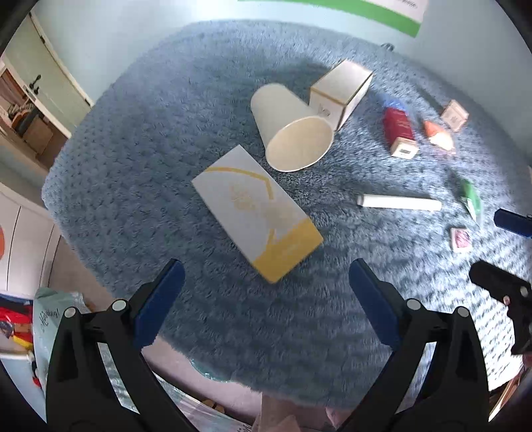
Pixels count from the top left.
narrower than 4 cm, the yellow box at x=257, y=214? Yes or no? No
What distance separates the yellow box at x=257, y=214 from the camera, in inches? Approximately 6.4 in
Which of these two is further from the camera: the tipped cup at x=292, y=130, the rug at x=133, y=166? The rug
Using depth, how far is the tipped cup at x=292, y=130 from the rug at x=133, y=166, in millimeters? Approximately 211 mm
